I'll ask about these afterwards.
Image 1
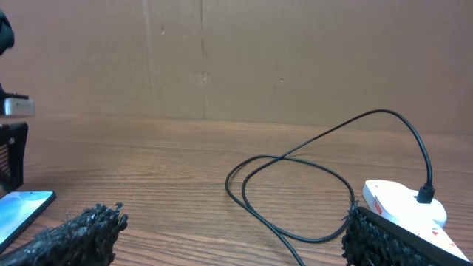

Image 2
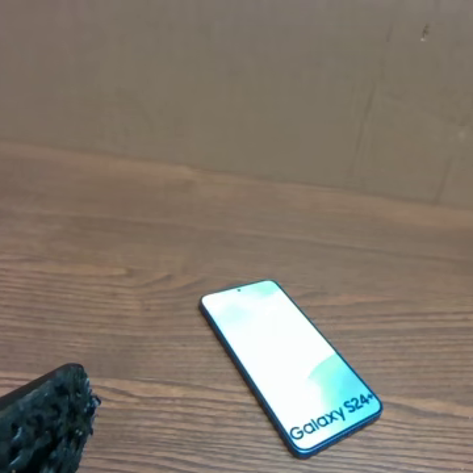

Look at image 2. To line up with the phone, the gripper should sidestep right.
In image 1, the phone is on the left.
